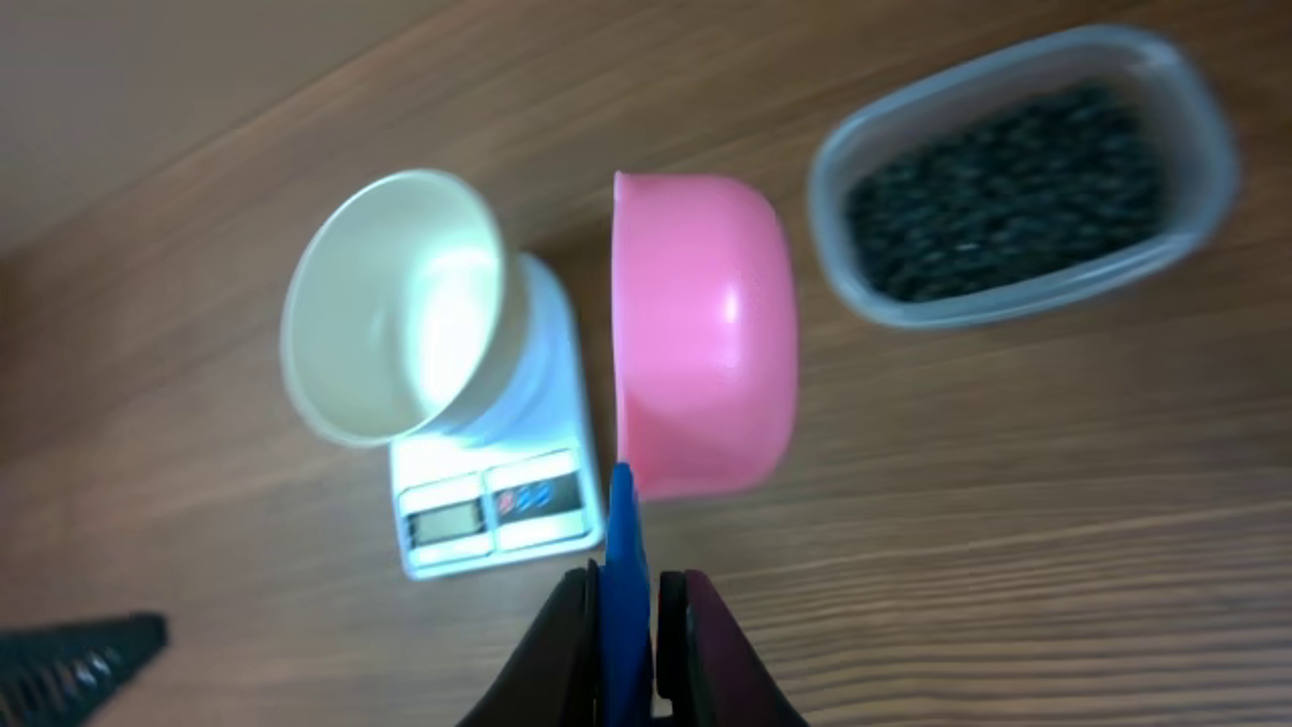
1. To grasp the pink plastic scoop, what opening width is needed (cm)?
3.3 cm
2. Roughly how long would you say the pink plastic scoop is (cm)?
6.0 cm
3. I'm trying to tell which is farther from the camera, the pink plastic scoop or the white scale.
the white scale
